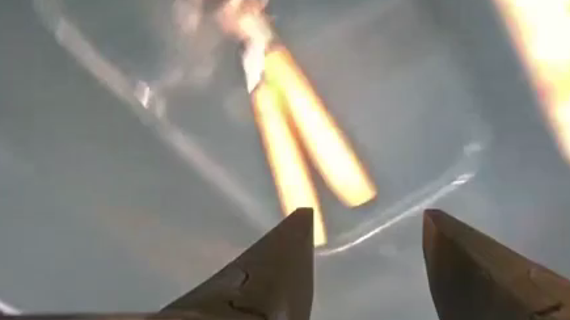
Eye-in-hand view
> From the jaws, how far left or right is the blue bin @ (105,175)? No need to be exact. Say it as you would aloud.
Left by eleven centimetres.
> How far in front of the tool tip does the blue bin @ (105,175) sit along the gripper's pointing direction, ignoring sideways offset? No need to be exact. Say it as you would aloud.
Seven centimetres.
